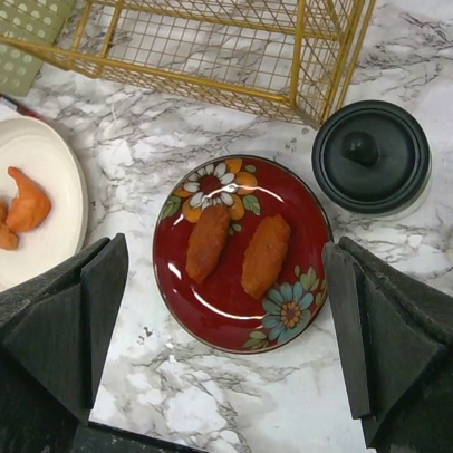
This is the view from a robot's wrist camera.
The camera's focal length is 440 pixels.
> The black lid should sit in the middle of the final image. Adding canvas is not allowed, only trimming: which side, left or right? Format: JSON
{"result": "left"}
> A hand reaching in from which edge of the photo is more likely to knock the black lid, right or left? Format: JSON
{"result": "right"}
